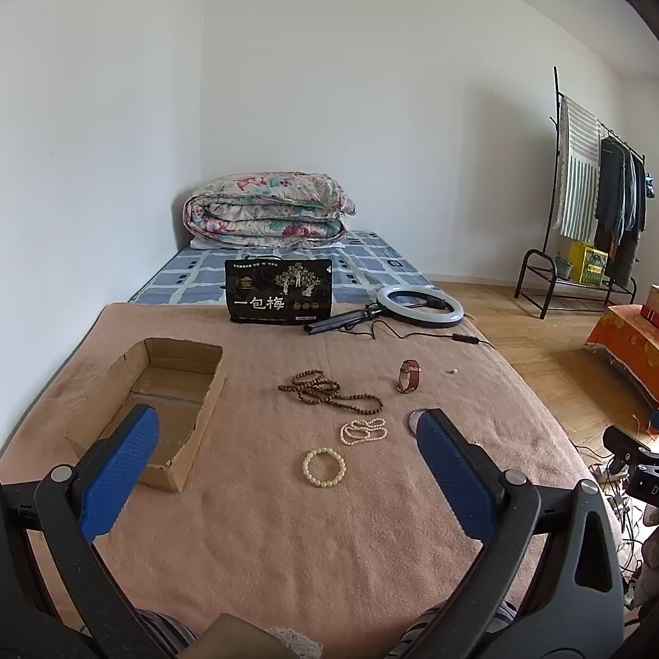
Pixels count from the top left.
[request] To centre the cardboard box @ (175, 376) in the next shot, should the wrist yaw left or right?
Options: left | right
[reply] left
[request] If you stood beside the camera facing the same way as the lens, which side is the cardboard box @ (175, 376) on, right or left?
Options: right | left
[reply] left
